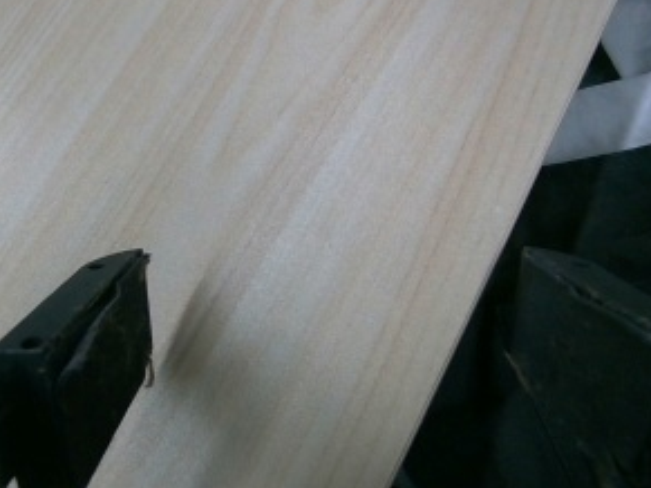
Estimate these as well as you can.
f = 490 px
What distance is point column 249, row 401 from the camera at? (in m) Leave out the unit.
0.101

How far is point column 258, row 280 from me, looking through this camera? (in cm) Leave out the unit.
10.8

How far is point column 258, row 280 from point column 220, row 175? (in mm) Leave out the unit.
28

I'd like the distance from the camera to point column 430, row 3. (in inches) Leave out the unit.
4.9

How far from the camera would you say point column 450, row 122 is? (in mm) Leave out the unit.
115

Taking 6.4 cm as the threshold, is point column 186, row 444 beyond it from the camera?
Yes

